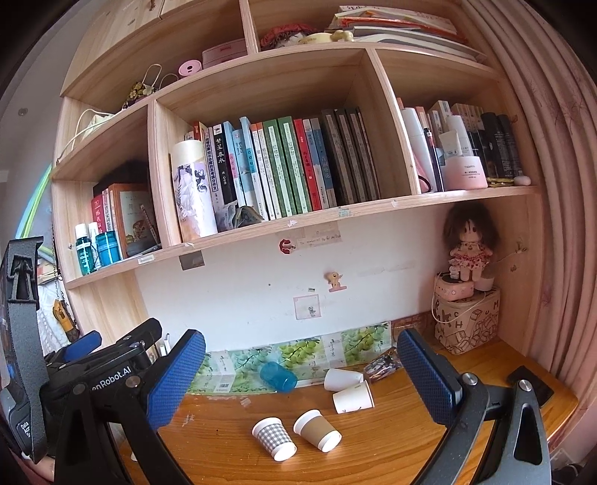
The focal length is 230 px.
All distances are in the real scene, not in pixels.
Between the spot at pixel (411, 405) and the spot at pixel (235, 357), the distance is 54.1cm.
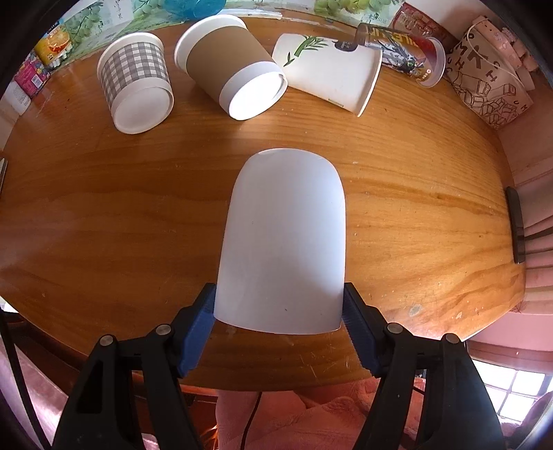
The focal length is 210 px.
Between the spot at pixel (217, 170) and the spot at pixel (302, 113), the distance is 9.1cm.
